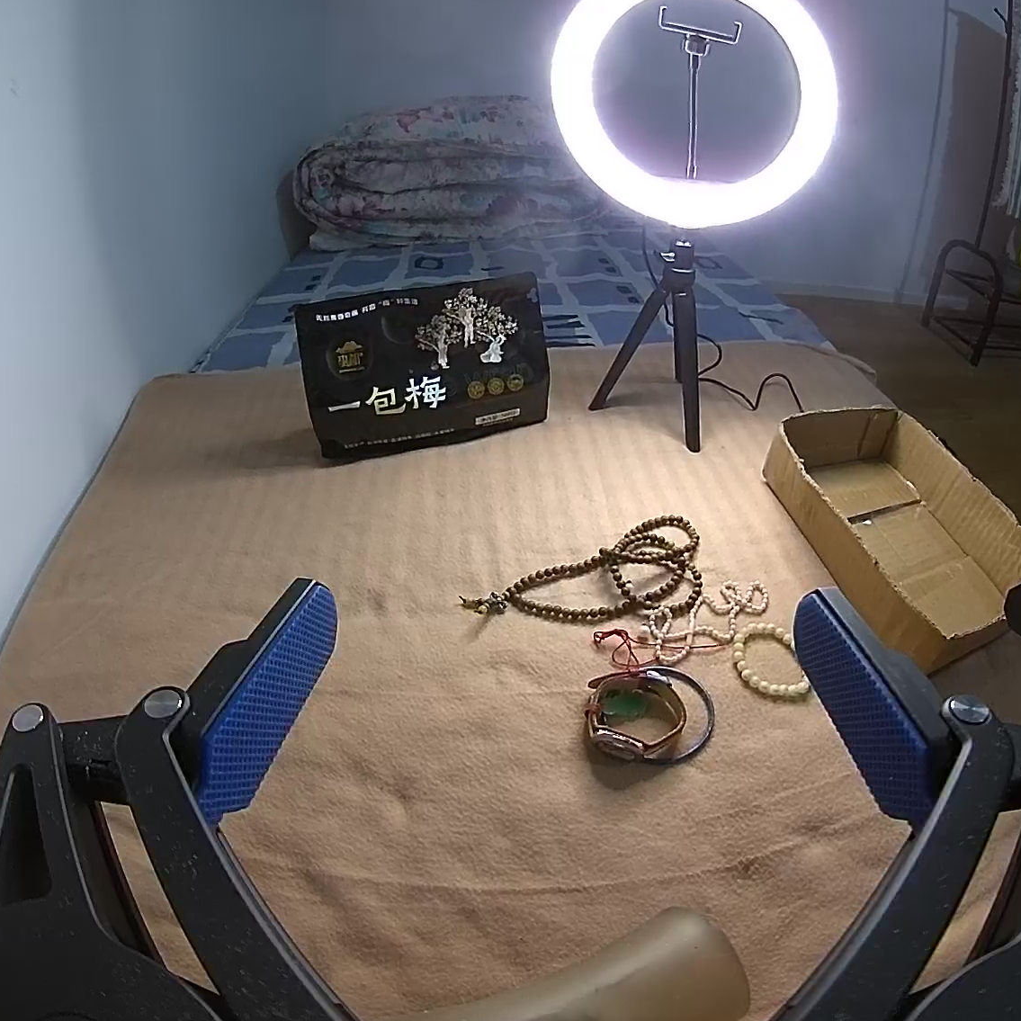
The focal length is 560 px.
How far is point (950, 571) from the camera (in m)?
0.387
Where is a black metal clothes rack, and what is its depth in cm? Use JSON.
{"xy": [1019, 335], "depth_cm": 181.5}
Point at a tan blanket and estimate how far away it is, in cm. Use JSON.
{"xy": [434, 835], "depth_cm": 24.0}
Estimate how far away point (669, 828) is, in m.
0.247
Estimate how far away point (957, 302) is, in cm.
200.3
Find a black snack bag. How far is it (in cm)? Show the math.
Pixel: (434, 363)
Edge pixels: (304, 384), (546, 348)
Span in pixels = sqrt((546 - 304)**2 + (384 - 348)**2) = 245 px
Physical span ~ 23.6 cm
Distance = focal length * physical span / span in pixels = 560 * 23.6 / 245 = 53.9 cm
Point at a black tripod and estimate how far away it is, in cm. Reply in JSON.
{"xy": [675, 286], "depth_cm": 52.2}
